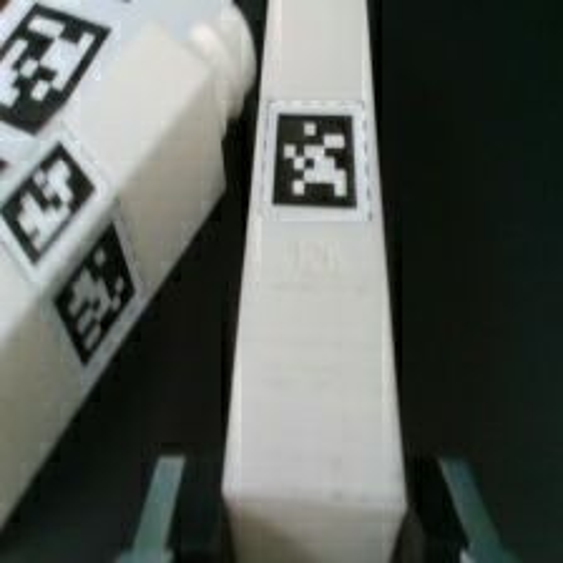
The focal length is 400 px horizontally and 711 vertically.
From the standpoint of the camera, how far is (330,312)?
79mm

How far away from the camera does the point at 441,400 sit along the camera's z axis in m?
0.12

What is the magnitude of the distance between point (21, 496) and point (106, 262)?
45 millimetres

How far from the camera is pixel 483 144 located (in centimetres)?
15.8

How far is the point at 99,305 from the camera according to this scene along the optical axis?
11.8cm

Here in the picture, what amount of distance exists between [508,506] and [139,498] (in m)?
0.10

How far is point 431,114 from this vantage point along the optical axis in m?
0.17

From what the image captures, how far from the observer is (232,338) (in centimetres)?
13.0

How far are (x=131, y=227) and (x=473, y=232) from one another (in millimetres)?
115

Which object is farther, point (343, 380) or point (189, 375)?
point (189, 375)

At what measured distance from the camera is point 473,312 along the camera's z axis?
0.13m

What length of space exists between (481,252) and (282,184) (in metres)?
0.08

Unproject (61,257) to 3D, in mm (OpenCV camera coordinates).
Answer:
(-59, -3, 105)

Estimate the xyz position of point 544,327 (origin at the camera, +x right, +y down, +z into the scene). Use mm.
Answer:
(83, 9, 128)

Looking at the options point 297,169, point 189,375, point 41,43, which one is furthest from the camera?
point 41,43

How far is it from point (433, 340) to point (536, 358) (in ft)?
0.10

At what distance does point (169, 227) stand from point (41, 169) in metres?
0.04

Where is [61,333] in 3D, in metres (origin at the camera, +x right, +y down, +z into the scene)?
(-0.062, 0.009, 0.110)

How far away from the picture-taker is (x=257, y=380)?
74 mm

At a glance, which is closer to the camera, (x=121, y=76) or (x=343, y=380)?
(x=343, y=380)

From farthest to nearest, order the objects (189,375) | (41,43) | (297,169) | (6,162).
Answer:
(41,43) → (6,162) → (189,375) → (297,169)

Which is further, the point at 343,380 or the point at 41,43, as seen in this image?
the point at 41,43

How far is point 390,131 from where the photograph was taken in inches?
6.37
